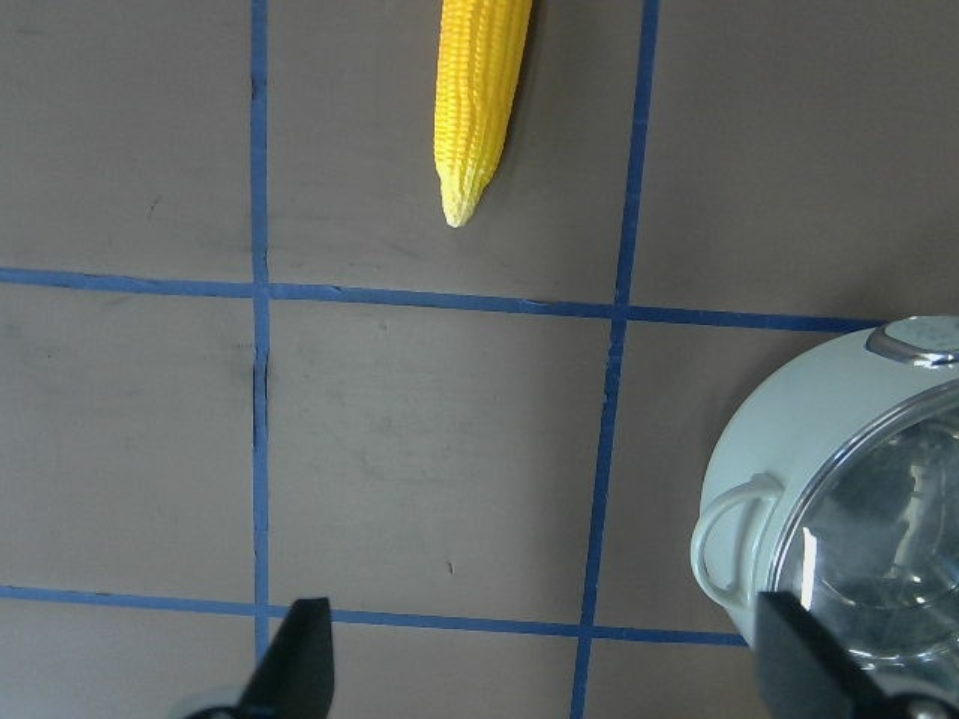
(1) If the lid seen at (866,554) tows the corn behind it, which way is the pair heading in the image, left or right?
Solution: Right
(2) Does moving the corn a short way to the left in the image take it farther from the lid?
Solution: Yes
(3) If you convert top-origin pixel y to y-up coordinates using y' = height - y, which has the smaller y', the lid or the corn?
Solution: The lid
(4) After rotating the image 180 degrees, would the corn be shown higher than the lid?
Solution: No
